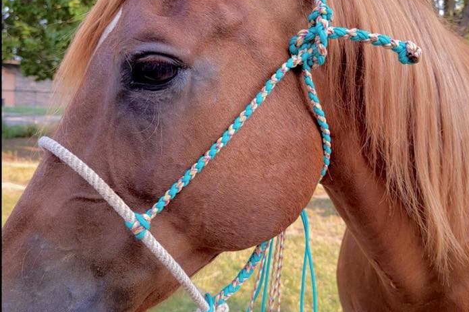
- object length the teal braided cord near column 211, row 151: 248mm.
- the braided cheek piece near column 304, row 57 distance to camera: 632mm.
